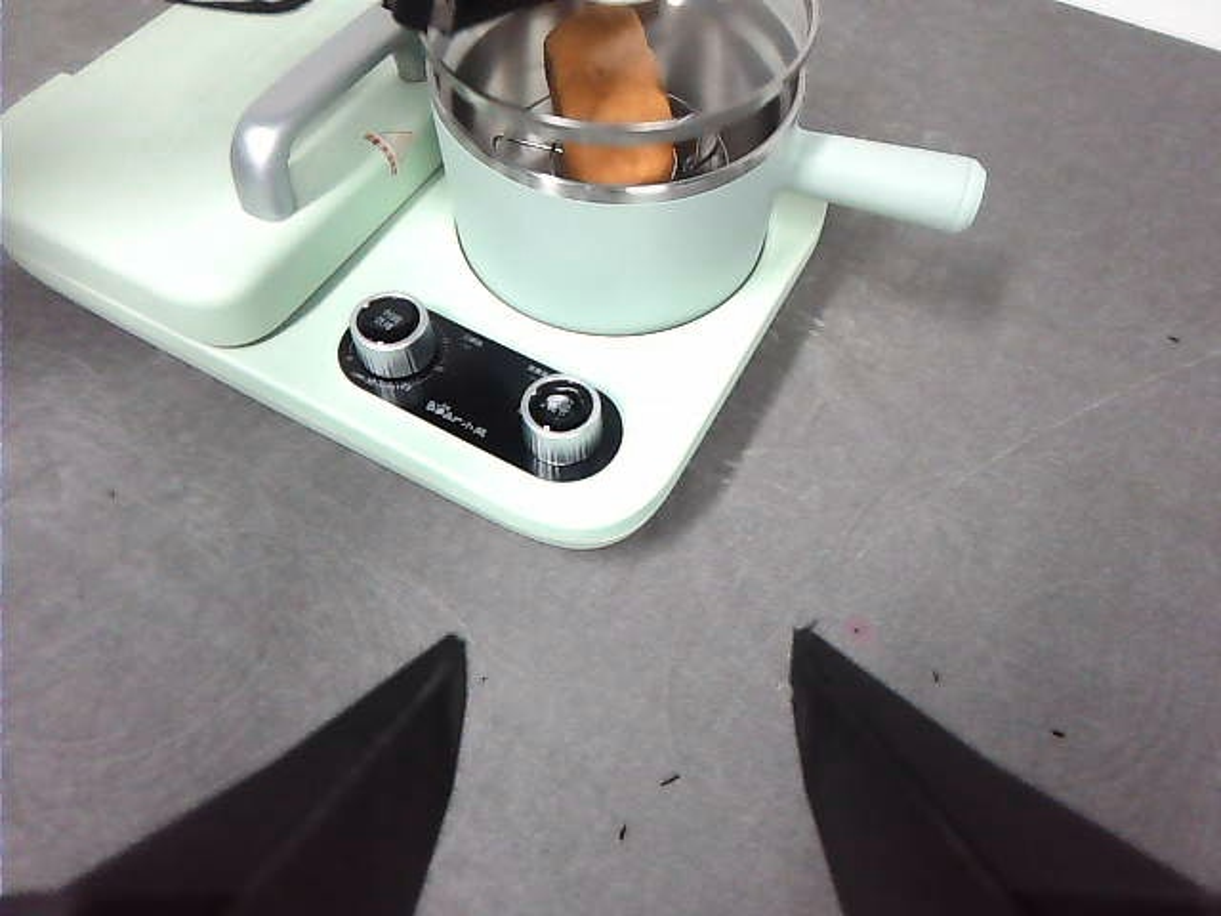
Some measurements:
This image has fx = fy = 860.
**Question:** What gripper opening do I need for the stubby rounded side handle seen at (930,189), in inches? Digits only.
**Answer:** 1.1

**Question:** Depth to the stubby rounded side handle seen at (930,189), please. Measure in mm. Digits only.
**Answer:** 360

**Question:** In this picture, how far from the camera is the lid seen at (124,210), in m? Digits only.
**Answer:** 0.373

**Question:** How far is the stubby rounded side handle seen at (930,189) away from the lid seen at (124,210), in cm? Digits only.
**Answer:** 34.3

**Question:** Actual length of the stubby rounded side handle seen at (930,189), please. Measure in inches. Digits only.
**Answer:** 3.1

